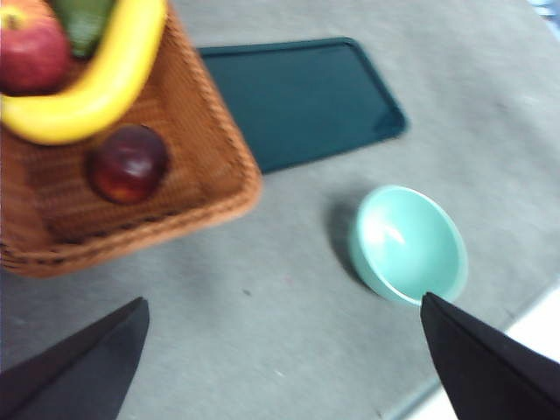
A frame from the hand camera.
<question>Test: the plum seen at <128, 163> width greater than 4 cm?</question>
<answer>Yes.</answer>
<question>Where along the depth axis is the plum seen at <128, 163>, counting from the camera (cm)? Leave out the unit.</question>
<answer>29</answer>
